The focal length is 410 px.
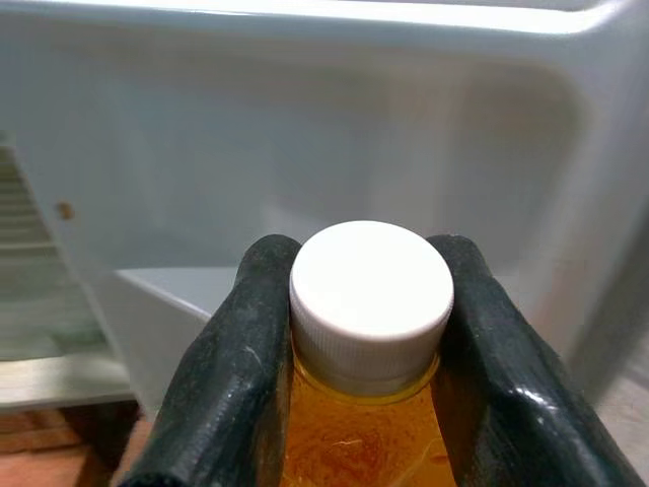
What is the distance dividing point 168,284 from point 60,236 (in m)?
0.097

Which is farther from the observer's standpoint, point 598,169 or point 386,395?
point 598,169

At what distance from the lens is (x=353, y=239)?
77mm

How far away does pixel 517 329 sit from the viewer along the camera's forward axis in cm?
6.2

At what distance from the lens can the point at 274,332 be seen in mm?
63

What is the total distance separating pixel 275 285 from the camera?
7.2 centimetres

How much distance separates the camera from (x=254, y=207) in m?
0.303

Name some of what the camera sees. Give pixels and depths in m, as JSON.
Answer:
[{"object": "white cap", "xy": [369, 299], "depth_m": 0.066}, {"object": "orange bottle", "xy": [355, 435], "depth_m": 0.082}]

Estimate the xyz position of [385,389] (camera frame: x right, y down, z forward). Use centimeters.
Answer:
(1.1, 2.6, 6.9)

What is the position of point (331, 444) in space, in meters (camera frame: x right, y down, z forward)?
(0.002, 0.044, 0.085)

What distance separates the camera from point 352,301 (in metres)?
0.066

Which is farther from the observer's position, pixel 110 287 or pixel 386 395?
pixel 110 287

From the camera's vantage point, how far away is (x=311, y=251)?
75mm

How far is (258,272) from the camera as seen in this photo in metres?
0.075

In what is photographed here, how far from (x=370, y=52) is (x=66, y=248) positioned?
1.003 ft

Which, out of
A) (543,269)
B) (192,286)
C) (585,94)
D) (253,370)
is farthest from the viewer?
(192,286)

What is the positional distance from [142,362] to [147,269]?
0.137 metres
